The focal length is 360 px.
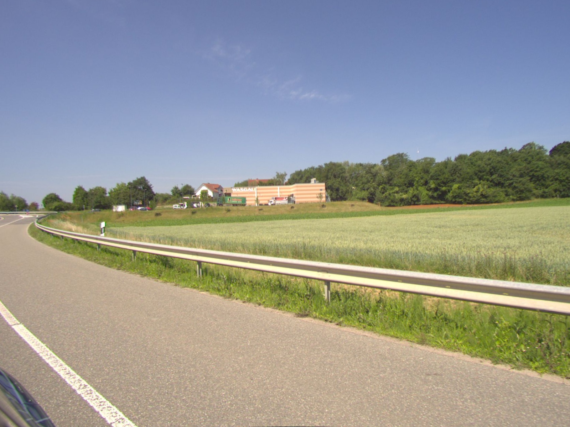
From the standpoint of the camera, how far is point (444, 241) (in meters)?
17.0

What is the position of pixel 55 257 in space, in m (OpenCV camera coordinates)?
(-9.12, 1.71, 14.43)

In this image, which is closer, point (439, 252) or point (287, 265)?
point (439, 252)

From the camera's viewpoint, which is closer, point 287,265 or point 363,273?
point 363,273

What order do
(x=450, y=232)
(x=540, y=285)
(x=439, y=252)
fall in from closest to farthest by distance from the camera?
(x=540, y=285), (x=439, y=252), (x=450, y=232)

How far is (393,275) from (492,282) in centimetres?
300

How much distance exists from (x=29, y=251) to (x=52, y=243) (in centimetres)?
313

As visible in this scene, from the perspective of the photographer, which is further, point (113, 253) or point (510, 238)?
point (510, 238)

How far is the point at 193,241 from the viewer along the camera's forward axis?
82.5 ft

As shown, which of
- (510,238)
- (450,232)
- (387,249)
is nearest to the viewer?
(387,249)

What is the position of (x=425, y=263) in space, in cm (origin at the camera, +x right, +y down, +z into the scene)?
(501, 174, 1253)

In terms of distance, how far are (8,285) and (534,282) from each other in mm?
13509

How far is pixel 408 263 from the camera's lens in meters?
13.2

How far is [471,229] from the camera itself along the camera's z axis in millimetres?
23606

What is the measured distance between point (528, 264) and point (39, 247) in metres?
22.1

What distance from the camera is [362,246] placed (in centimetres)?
1505

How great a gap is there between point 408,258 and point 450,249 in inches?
60.4

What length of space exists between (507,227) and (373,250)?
47.5ft

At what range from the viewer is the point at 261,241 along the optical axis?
1995cm

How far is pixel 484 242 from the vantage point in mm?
15215

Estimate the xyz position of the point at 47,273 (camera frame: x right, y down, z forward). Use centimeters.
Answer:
(-666, 163, 1021)

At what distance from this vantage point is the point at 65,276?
9.64m

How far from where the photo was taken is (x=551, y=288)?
9.42 metres
